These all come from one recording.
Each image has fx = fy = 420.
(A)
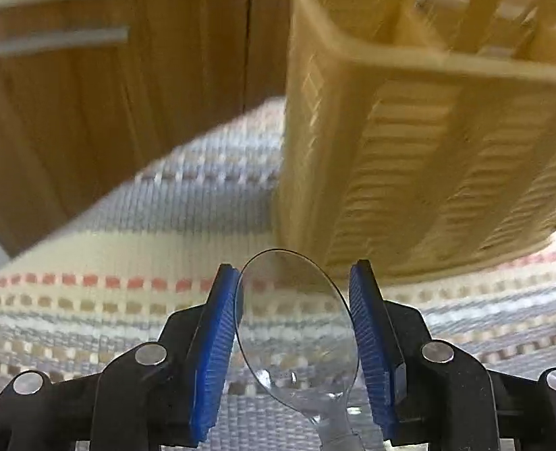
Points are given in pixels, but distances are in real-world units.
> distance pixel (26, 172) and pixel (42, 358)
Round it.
about 34 cm
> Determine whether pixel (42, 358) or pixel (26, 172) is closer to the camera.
pixel (42, 358)
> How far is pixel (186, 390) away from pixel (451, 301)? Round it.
about 17 cm
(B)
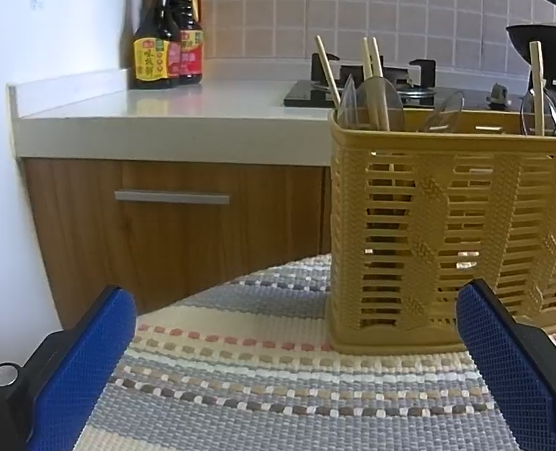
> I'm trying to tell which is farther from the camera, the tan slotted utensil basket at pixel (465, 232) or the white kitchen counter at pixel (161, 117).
the white kitchen counter
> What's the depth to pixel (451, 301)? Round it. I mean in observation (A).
about 22 cm
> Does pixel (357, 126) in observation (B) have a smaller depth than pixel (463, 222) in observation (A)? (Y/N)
N
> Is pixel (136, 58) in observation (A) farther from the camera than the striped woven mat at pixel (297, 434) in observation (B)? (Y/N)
Y
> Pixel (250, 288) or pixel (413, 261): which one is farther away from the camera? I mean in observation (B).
pixel (250, 288)
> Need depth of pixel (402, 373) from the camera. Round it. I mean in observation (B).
about 24 cm
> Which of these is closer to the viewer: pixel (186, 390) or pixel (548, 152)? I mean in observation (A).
pixel (186, 390)
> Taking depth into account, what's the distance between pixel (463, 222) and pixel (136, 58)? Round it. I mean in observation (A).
about 29 cm
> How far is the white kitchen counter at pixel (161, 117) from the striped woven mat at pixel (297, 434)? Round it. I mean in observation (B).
about 35 cm
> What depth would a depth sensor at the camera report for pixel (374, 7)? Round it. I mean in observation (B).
about 87 cm
